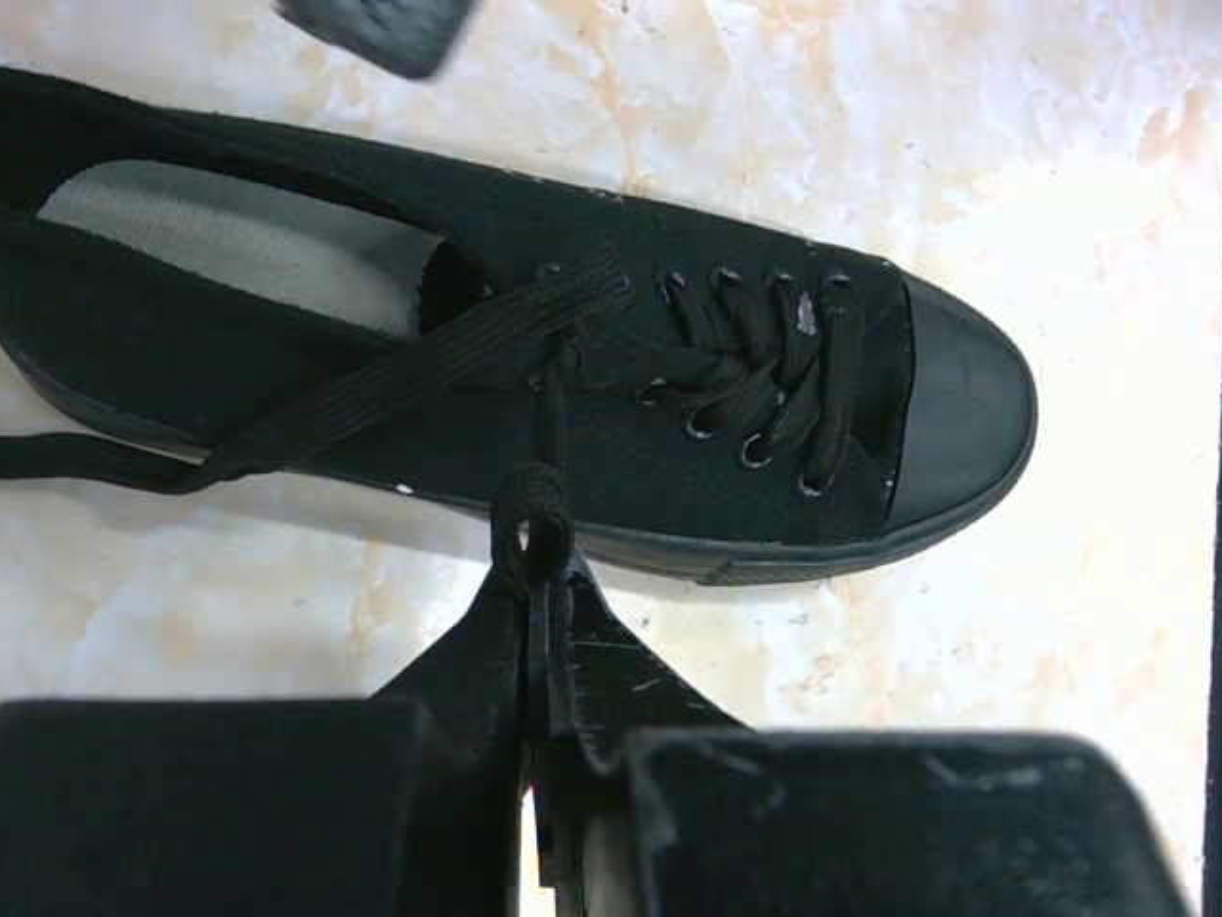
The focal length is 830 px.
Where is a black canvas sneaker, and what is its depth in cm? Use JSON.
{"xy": [812, 373], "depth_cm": 19.1}
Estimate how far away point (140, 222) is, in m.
0.16
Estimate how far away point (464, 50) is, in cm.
22.0
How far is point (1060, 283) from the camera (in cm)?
28.8
